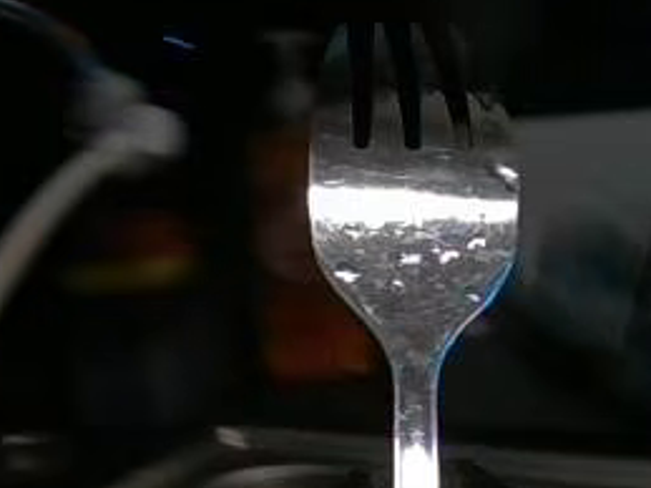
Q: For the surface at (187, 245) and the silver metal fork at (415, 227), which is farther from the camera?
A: The surface at (187, 245), it's more distant.
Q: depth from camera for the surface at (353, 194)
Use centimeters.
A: Roughly 12.6 cm from the viewpoint.
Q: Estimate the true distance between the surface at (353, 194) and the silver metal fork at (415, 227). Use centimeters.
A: That's roughly 0.9 cm.
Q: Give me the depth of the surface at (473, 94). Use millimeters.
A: I'd estimate 134 mm.
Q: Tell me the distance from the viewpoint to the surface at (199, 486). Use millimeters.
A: Its depth is about 675 mm.
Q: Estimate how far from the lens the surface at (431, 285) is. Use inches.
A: Its depth is about 4.6 in.
